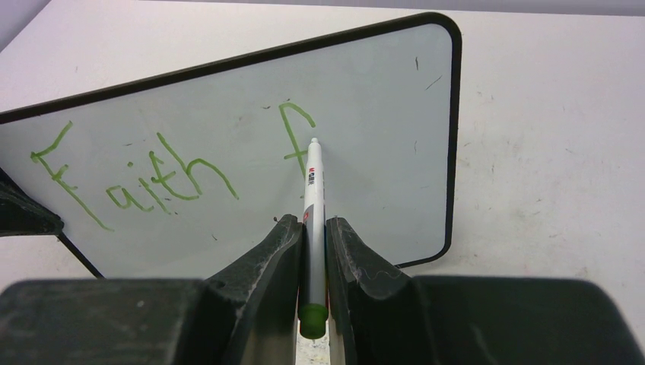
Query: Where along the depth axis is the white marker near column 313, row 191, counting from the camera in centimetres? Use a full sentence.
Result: The camera sees the white marker near column 313, row 191 at a depth of 16.5 cm.
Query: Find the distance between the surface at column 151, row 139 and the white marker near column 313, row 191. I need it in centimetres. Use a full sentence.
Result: The surface at column 151, row 139 and the white marker near column 313, row 191 sit about 11.0 cm from each other.
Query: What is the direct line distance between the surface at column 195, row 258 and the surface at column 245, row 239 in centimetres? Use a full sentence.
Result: The surface at column 195, row 258 and the surface at column 245, row 239 are 4.7 cm apart.
